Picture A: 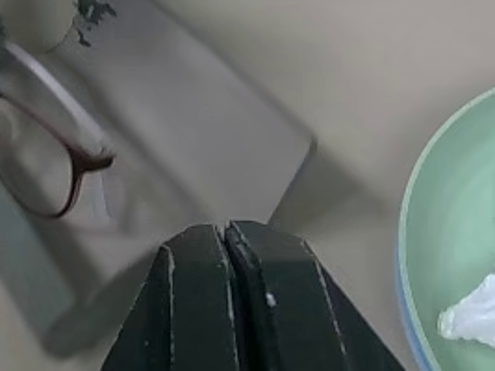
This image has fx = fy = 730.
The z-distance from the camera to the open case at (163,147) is 31 cm.
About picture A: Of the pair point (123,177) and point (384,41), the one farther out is point (384,41).
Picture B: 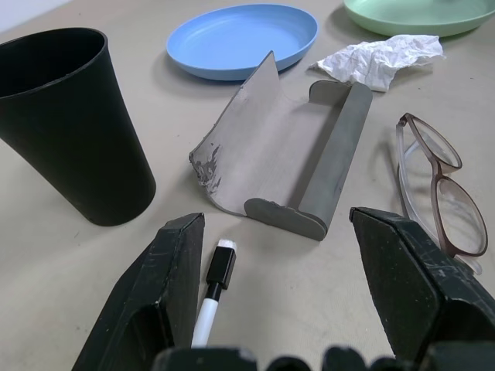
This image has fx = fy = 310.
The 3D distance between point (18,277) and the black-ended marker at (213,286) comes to 14 cm.
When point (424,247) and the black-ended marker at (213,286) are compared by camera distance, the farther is the black-ended marker at (213,286).
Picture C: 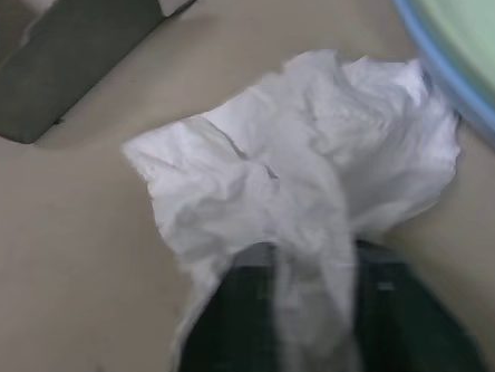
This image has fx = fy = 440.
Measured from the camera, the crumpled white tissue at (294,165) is 10 cm away.
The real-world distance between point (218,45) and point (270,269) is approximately 8 cm.
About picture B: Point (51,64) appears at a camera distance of 18 cm.
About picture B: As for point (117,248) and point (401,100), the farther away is point (401,100).
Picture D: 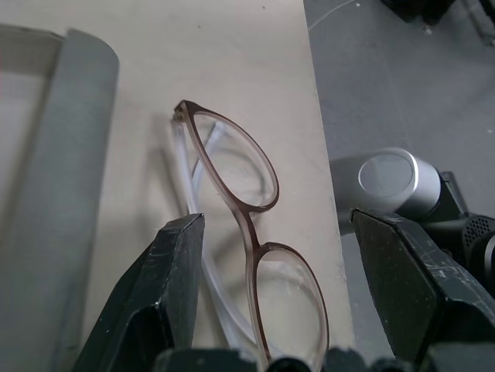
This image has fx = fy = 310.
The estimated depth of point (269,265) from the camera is 14 cm.
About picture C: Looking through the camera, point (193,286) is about 10 cm away.
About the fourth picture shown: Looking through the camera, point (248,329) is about 13 cm away.
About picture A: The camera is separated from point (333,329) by 7 cm.
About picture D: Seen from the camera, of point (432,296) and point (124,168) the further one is point (124,168).
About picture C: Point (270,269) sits 8 cm from the camera.
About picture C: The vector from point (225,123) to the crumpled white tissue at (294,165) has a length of 2 cm.
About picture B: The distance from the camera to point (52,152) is 16 cm.
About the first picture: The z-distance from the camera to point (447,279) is 27 cm.
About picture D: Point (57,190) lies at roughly 12 cm from the camera.
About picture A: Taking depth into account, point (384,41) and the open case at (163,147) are 12 cm apart.
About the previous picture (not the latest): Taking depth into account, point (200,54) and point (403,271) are 9 cm apart.
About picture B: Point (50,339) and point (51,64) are 17 cm apart.
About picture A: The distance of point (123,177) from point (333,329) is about 22 cm.
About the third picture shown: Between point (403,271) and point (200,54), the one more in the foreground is point (403,271).
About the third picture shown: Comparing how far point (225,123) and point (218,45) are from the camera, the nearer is point (225,123).
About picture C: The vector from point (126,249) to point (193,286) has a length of 2 cm.
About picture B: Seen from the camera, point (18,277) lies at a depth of 21 cm.
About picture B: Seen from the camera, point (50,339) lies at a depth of 18 cm.
